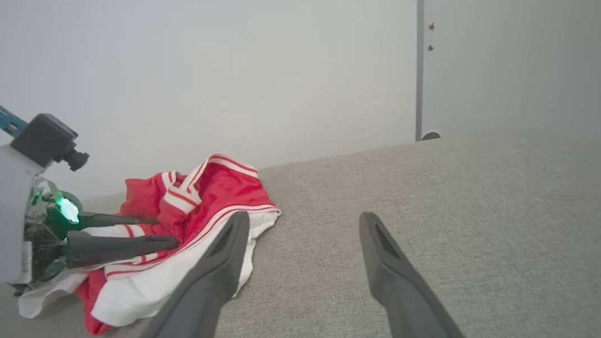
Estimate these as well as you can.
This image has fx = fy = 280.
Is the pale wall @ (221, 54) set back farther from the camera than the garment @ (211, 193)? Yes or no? yes
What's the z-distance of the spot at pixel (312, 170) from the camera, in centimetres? Approximately 37.6 cm.
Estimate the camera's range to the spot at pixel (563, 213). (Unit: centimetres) About 23.0 cm from the camera.
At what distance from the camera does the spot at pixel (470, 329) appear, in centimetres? Somewhere near 16.7 cm.
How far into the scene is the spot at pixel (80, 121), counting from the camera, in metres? Roughly 0.570 m from the viewpoint.
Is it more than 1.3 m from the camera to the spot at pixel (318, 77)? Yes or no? no
